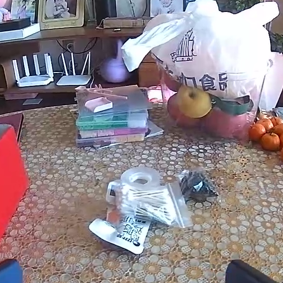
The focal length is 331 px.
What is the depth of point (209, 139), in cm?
61.4
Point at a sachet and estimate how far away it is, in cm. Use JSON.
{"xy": [126, 233], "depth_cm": 40.1}
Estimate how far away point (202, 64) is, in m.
0.50
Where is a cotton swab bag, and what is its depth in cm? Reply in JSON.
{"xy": [155, 202], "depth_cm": 42.9}
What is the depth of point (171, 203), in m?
0.43
